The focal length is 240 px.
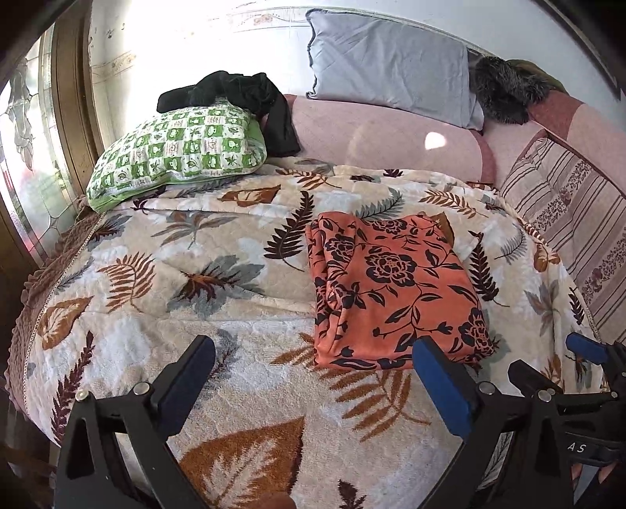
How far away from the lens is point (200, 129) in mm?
449

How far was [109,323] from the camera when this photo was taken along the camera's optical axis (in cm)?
25.5

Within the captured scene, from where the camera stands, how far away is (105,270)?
340 mm

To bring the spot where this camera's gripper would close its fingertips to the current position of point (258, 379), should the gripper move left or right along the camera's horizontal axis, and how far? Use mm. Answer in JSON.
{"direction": "left", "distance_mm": 60}

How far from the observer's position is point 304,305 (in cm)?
31.5

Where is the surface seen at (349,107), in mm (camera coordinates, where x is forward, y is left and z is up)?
(595, -111, 487)

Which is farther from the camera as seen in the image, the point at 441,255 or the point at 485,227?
the point at 485,227

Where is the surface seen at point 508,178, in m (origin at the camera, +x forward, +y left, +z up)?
(0.572, -0.673, 0.311)

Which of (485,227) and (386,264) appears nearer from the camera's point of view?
(386,264)

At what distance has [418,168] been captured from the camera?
615 millimetres

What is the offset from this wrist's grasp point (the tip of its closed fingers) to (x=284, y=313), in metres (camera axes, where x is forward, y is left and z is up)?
(0.177, 0.035, -0.021)

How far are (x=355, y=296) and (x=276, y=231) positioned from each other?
22.7 centimetres

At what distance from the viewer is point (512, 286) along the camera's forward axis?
355mm

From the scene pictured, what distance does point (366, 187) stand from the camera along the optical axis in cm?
55.6

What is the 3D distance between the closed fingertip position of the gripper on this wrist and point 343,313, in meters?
0.110

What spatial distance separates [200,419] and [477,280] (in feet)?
1.573

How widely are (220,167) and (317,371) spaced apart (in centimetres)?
47.6

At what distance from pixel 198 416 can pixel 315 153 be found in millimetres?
637

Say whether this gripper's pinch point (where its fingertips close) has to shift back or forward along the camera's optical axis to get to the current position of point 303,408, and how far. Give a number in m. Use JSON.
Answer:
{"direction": "forward", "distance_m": 0.093}

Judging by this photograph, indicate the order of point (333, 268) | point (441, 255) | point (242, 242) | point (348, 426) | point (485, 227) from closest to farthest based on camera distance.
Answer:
point (348, 426) → point (333, 268) → point (441, 255) → point (242, 242) → point (485, 227)

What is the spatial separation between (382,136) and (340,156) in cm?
13.8

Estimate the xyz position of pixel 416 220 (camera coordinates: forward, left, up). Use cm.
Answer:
(41.6, -19.5, 9.3)

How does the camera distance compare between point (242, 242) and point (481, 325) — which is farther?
point (242, 242)

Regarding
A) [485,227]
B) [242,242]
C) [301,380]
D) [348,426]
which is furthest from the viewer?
[485,227]

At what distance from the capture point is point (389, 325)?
252 millimetres

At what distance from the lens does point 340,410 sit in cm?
22.3

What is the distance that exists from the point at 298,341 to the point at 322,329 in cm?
4.7
